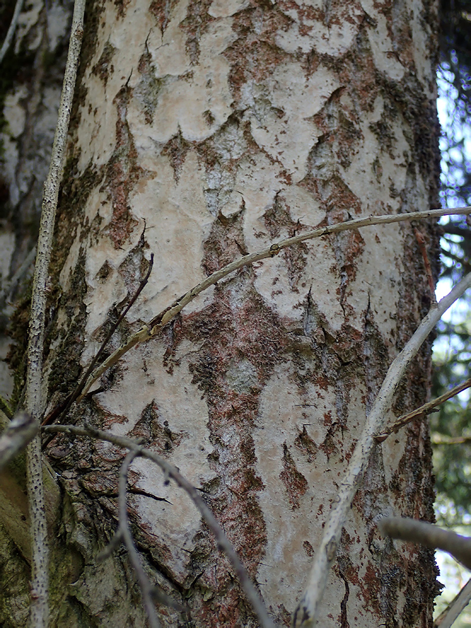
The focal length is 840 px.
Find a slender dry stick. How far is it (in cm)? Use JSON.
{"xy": [102, 347], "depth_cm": 64.2}
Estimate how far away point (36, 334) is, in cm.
62.1
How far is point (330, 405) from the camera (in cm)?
67.4
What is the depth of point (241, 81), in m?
0.742
